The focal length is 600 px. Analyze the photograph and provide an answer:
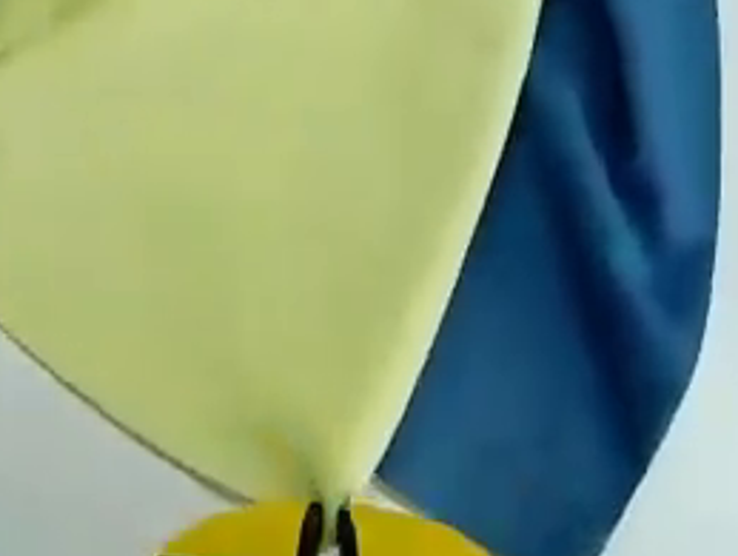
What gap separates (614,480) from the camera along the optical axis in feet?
0.433

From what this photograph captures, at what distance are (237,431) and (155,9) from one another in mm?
162

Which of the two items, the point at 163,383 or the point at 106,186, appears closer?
the point at 163,383

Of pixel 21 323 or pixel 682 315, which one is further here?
pixel 21 323

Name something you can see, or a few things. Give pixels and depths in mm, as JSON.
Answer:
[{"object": "sweatshirt", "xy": [314, 61], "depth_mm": 187}, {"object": "blue panel", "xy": [579, 201], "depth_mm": 154}]

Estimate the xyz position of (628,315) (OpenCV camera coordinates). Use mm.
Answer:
(65, 10, 142)

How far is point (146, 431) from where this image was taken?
0.515 feet

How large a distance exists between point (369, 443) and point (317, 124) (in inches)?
3.77

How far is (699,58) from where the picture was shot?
16.7 cm

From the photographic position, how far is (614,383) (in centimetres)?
13.9

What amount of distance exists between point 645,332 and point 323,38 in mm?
136

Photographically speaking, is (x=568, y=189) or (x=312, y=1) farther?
(x=312, y=1)

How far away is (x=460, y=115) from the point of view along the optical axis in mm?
168

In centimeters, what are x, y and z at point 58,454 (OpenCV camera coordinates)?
(-9.1, 5.5, 15.7)

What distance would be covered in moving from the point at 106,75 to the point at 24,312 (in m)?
0.093

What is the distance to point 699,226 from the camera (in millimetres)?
150

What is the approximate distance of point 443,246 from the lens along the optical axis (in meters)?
0.157

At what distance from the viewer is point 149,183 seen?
182mm
